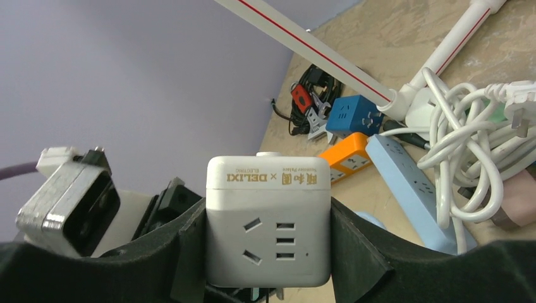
### Suppose both were swapped for identical balls at the same spots. Which ball would appear tinier, the orange block at (347, 158) or the white DELIXI cube socket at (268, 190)?
The orange block.

### Cutting a taut straight cable from the camera to each object, which object, the white DELIXI cube socket or the orange block at (347, 158), gets the shorter cable?
The white DELIXI cube socket.

